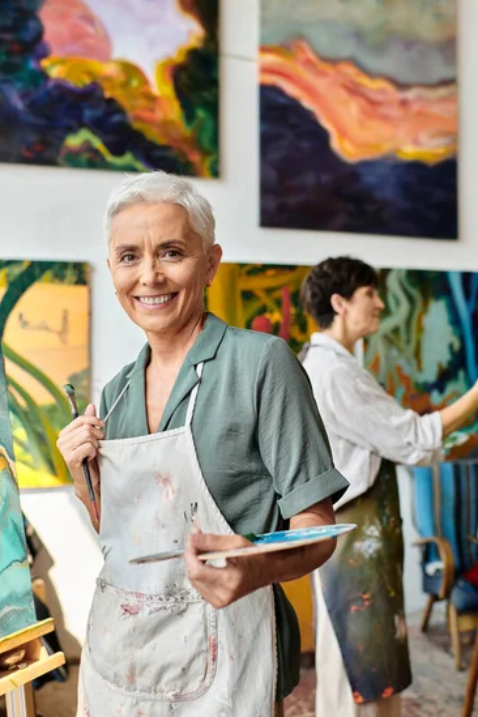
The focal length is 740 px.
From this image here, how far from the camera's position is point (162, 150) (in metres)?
3.18

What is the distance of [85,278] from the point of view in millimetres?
3123

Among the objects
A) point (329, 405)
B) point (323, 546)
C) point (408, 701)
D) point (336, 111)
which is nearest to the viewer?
point (323, 546)

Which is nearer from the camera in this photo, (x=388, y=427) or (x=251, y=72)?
(x=388, y=427)

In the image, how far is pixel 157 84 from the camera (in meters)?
3.15

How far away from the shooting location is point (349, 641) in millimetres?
2214

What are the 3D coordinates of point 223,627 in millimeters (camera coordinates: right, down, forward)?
(-24, 423, 1158)

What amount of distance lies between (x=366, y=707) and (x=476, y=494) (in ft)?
4.94

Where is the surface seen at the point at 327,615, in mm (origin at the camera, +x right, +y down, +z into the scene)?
(271, 791, 2264)

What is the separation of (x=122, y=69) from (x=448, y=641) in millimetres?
2961

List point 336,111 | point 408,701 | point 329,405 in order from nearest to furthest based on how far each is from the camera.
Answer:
point 329,405, point 408,701, point 336,111

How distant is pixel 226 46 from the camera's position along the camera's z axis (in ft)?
10.7

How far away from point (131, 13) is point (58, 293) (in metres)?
1.22

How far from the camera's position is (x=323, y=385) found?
2283mm

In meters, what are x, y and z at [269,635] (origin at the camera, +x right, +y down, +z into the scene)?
(0.05, 0.44, 1.17)

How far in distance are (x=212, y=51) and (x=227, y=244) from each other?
2.72 ft

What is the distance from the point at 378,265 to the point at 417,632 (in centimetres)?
177

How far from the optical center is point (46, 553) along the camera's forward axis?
3136mm

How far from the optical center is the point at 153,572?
118 cm

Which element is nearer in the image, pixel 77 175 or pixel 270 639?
pixel 270 639

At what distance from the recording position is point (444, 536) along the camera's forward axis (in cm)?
340

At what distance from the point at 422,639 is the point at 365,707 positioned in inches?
55.4

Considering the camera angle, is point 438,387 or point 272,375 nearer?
point 272,375
